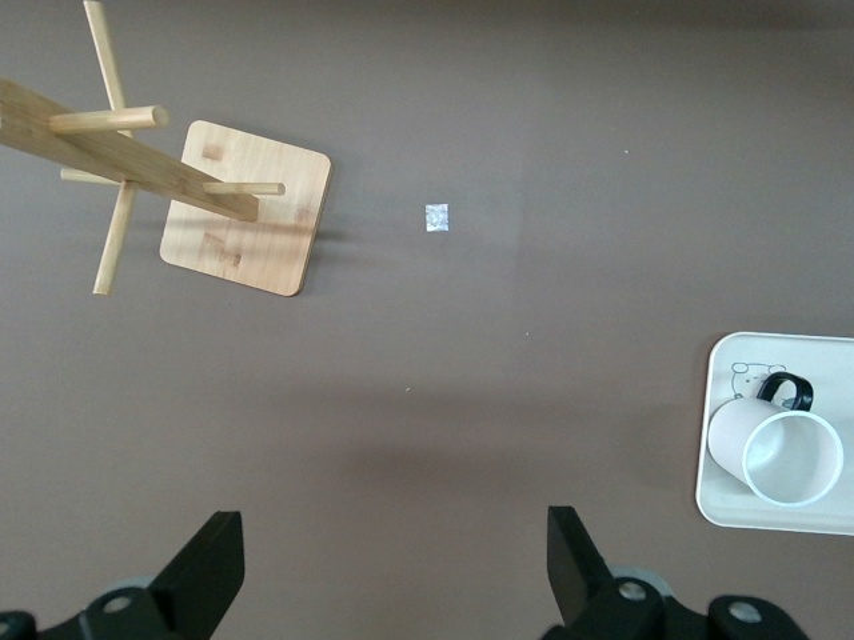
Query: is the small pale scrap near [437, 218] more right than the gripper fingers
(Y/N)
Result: Y
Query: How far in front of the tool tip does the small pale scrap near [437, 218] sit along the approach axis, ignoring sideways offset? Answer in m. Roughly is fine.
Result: 0.42 m from the fingertips.
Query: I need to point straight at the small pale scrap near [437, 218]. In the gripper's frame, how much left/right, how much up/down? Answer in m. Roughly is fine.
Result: Go 0.02 m right and 0.14 m up.
